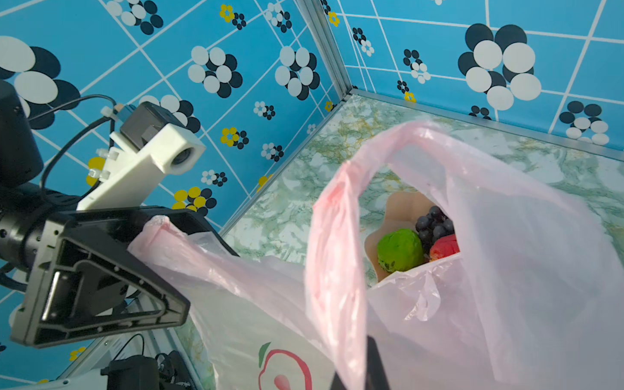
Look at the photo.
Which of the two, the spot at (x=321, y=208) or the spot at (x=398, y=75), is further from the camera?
The spot at (x=398, y=75).
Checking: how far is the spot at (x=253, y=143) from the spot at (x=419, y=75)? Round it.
Roughly 0.46 meters.
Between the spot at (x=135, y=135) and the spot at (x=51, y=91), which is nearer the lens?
The spot at (x=135, y=135).
